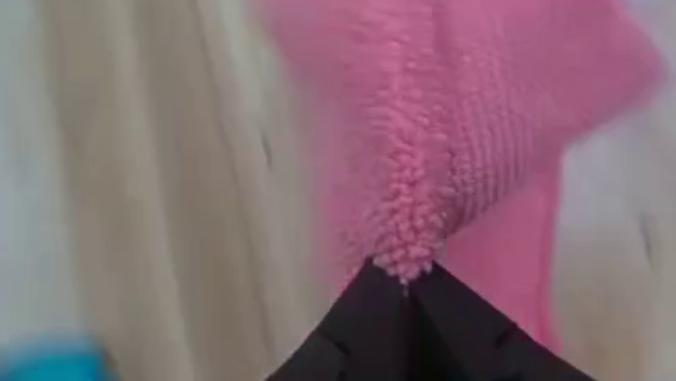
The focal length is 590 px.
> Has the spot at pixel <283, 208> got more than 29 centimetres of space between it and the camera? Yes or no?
no
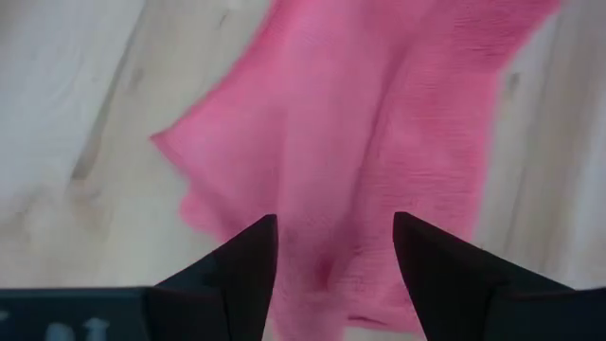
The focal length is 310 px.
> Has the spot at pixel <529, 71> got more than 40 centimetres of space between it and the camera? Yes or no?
no
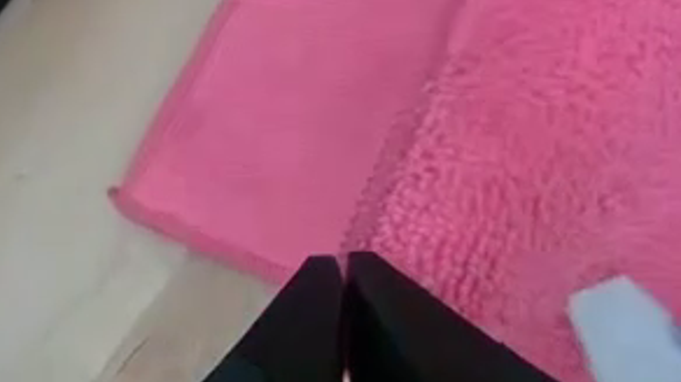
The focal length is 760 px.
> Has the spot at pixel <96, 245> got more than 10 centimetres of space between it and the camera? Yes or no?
yes
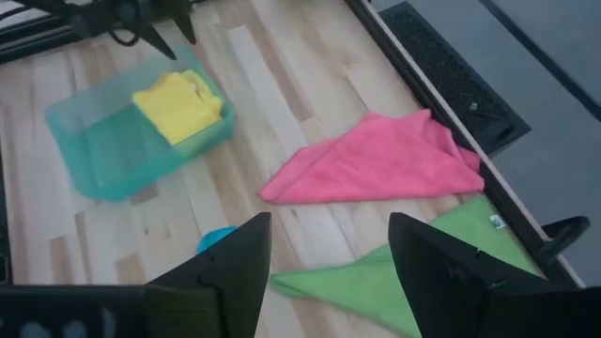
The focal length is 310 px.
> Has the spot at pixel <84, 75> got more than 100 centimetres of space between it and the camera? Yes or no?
no
